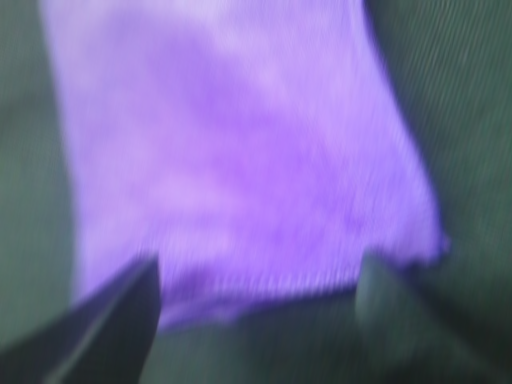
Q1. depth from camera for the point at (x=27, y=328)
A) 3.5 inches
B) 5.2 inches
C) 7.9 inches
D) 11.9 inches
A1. C

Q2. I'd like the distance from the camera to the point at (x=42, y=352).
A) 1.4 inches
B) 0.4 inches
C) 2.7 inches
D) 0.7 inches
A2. C

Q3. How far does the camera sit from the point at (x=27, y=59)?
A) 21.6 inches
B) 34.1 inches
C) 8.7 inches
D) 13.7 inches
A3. C

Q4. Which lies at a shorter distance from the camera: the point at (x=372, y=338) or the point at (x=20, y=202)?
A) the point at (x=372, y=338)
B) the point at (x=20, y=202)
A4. A

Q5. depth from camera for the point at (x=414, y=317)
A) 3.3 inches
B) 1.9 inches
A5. A

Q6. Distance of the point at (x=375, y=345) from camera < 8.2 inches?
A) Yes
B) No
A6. A

